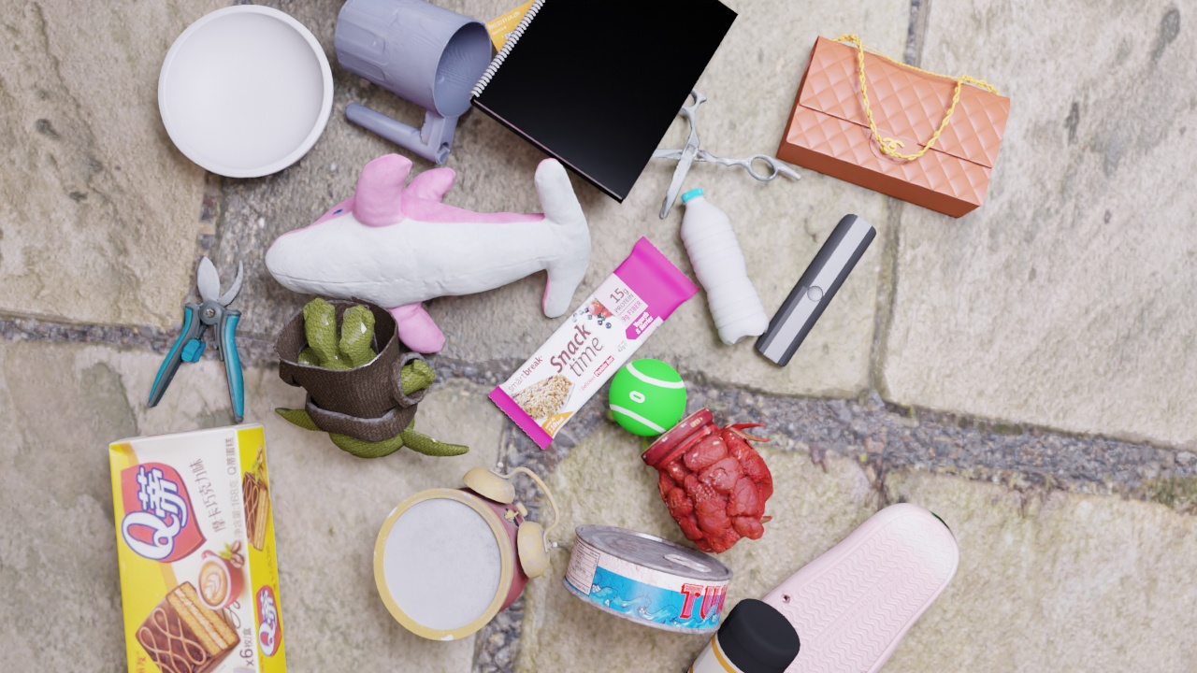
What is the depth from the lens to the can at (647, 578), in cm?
68.5
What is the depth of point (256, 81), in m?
0.729
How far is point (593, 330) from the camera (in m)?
0.743
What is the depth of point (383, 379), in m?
0.655
